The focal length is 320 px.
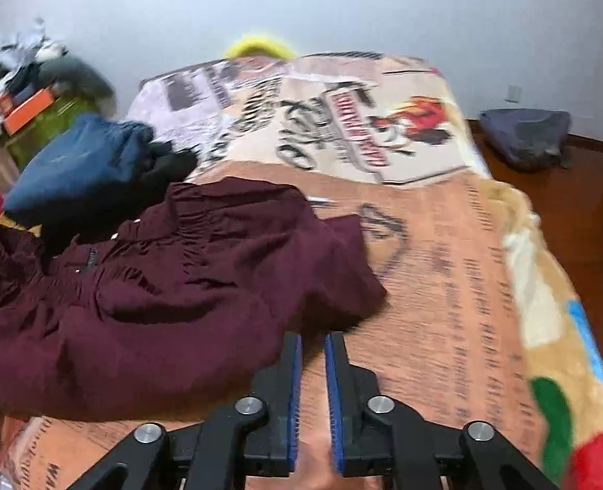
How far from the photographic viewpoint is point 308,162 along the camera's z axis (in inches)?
17.40

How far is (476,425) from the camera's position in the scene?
5.9 centimetres

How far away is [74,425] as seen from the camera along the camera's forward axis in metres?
0.186

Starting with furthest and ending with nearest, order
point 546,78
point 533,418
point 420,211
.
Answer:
1. point 546,78
2. point 420,211
3. point 533,418

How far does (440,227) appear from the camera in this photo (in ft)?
0.970

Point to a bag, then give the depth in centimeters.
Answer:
(527, 137), 107.8 centimeters

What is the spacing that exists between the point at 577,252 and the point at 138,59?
2.145 metres

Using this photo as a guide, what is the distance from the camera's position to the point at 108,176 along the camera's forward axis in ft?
1.093

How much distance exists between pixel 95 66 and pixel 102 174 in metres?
1.618

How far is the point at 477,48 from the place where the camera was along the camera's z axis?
44.07 inches

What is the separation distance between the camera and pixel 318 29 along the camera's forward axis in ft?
3.915

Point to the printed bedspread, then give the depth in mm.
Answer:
[448,284], 239 mm

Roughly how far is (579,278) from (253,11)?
1.669 meters

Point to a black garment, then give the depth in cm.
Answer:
[160,168], 42.2 cm

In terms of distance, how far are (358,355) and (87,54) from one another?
1973 mm

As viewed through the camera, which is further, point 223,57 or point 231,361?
point 223,57

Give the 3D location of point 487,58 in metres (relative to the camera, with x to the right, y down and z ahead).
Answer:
(0.860, -0.890, 1.146)

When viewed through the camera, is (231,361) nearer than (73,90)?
Yes

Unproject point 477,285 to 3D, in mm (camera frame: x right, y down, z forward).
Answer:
(142, 31, 231)

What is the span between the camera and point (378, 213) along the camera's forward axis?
37.9 cm
